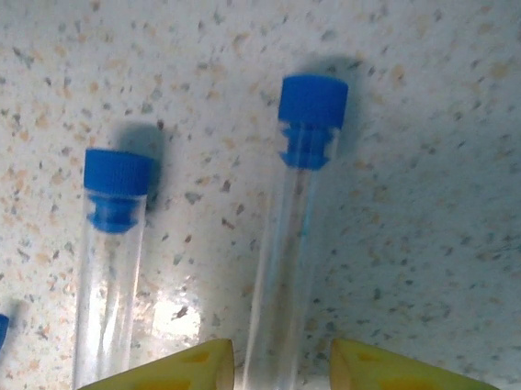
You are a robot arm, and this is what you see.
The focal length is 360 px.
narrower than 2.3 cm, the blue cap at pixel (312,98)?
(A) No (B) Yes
B
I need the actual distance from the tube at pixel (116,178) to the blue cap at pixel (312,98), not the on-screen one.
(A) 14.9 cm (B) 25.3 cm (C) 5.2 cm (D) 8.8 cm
C
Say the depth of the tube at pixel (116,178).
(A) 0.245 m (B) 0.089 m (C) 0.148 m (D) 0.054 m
B
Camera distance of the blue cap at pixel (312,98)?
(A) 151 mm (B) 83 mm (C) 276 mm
B
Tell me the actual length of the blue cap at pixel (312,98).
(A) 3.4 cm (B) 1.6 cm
B
